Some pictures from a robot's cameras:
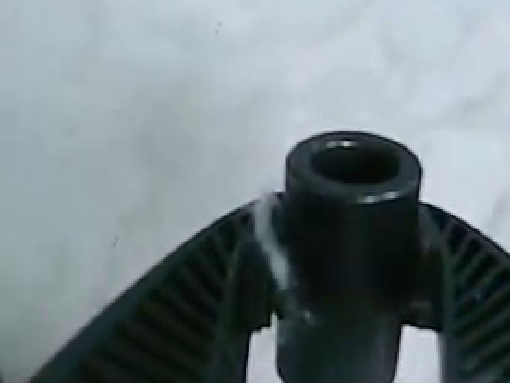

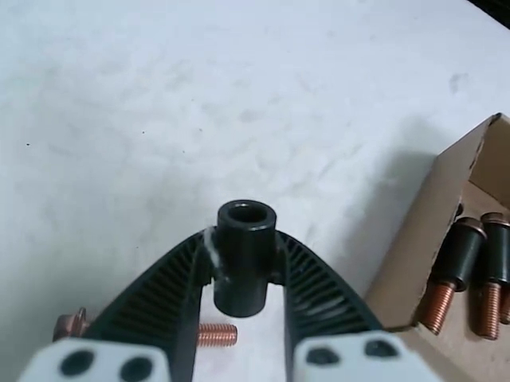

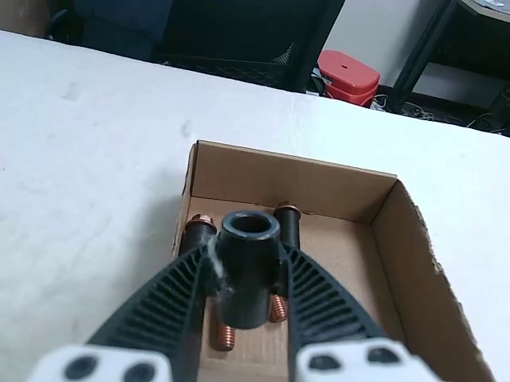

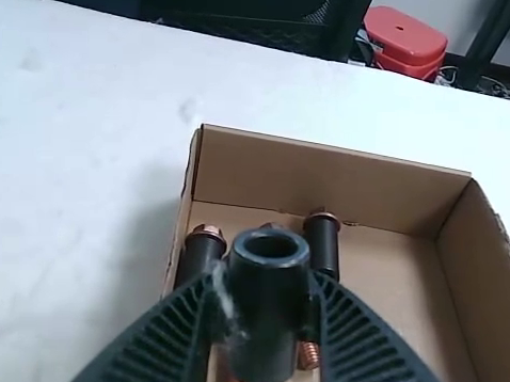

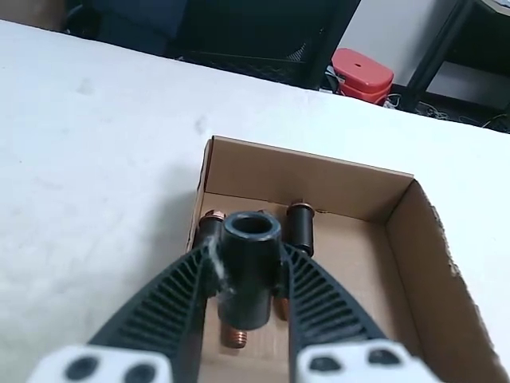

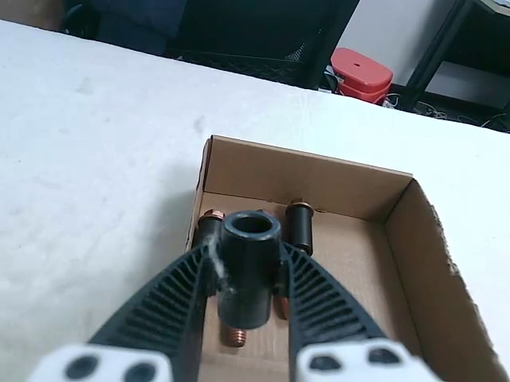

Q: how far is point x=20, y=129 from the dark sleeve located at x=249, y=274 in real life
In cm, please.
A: 26.2
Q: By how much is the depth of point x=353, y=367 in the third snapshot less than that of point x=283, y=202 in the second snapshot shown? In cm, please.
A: 14.7
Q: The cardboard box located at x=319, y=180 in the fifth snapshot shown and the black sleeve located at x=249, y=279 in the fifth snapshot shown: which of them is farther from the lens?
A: cardboard box
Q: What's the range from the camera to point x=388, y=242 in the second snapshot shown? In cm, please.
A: 22.4
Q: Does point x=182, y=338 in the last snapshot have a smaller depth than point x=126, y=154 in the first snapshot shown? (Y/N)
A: Y.
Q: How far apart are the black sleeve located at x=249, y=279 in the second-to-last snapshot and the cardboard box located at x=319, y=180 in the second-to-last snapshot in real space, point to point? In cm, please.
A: 15.9
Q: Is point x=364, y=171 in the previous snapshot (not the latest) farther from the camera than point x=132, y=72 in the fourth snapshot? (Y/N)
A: N.
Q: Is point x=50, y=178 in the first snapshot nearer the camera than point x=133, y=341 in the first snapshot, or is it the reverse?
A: point x=133, y=341 in the first snapshot
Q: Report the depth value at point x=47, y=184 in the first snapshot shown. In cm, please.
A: 21.4
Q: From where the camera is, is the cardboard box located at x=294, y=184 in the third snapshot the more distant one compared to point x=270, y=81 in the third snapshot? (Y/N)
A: N.
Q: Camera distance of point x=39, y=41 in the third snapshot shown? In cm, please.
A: 41.1
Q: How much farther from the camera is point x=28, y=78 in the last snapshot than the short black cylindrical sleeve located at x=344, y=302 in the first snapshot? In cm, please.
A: 21.6
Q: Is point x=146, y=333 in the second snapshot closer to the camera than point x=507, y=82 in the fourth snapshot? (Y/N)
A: Y.
